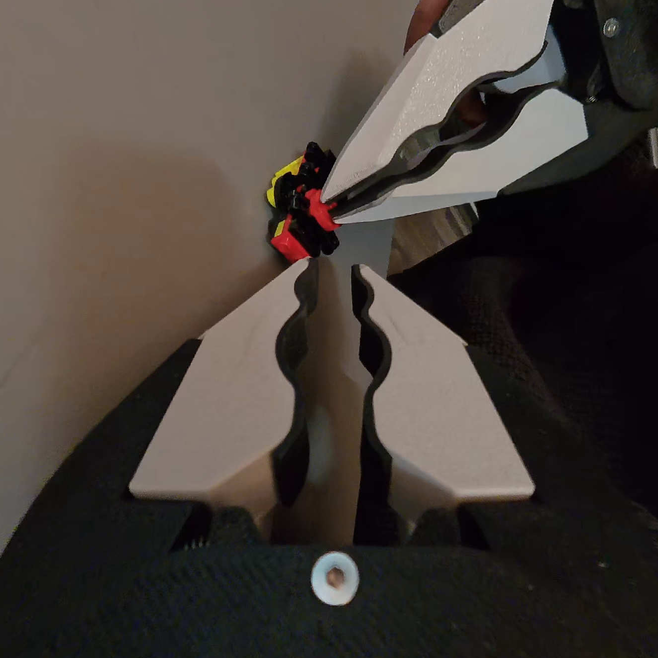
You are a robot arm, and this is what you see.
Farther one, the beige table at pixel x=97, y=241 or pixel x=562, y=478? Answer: My answer is the beige table at pixel x=97, y=241.
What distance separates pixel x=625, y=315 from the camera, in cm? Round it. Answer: It's about 22 centimetres away.
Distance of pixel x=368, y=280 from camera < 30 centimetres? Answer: Yes
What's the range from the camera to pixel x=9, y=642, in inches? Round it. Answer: Somewhere near 2 inches.
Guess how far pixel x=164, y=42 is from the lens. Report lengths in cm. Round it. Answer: 13 centimetres, roughly.
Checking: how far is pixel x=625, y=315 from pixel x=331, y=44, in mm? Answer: Best guess: 238 millimetres.
